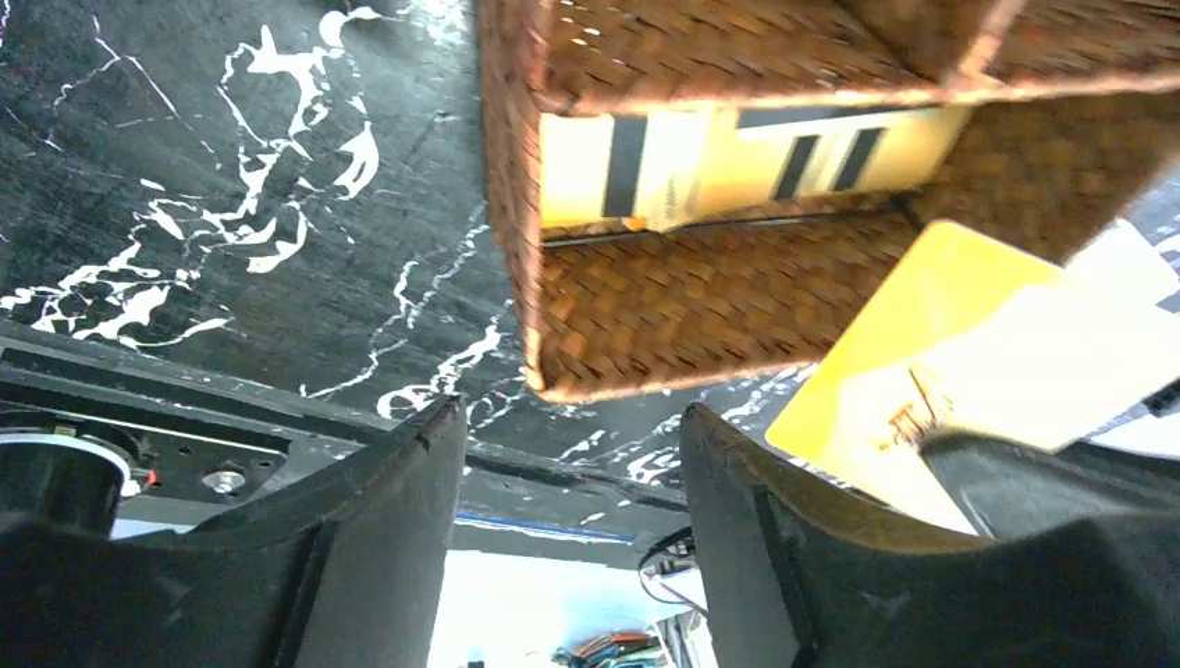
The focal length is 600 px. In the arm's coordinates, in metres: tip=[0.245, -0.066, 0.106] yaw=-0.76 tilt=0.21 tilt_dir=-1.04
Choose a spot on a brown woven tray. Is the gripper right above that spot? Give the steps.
Brown woven tray: pixel (710, 302)
Where the gripper would land: (513, 152)
Gap right in the image ≈ 0.066 m
Gap up in the image ≈ -0.045 m
Image right, in the arm's axes = (cos(yaw), sin(yaw)) = (cos(-0.76), sin(-0.76)) = (0.725, -0.689)
Image up, in the arm's axes = (-sin(yaw), cos(yaw)) = (0.689, 0.725)
Move = gap right × image right + gap up × image up = 0.066 × (0.725, -0.689) + (-0.045) × (0.689, 0.725) = (0.017, -0.078) m
New position = tip + move = (0.245, -0.066) + (0.017, -0.078) = (0.262, -0.144) m
Distance to move = √(0.017² + (-0.078)²) = 0.080 m
Lined up (within 0.02 m)? 0.080 ≥ 0.02, so no
